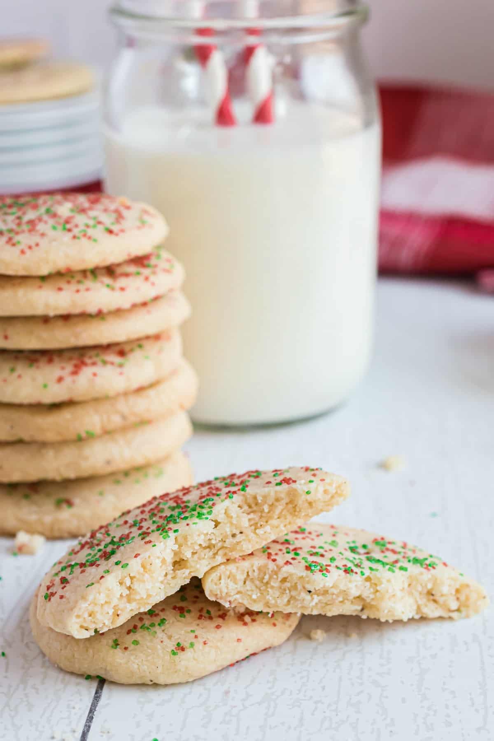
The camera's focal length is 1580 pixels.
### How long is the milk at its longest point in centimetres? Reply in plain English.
Maybe 9.2 cm.

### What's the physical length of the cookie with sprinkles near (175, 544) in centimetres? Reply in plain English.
It measures roughly 7.0 cm.

